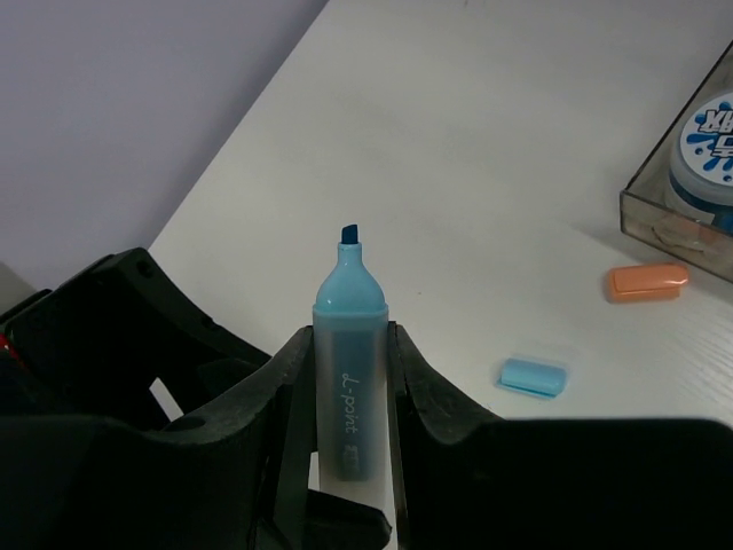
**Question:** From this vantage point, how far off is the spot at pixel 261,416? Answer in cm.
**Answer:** approx. 7.8 cm

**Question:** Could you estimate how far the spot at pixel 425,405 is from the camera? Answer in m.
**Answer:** approx. 0.082 m

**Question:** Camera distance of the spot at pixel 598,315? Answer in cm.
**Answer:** approx. 31.0 cm

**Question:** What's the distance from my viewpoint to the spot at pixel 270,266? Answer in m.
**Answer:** approx. 0.464 m

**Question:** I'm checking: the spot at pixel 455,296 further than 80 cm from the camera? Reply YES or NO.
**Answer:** NO

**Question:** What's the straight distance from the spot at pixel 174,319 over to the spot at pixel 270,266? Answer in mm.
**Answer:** approx. 301 mm

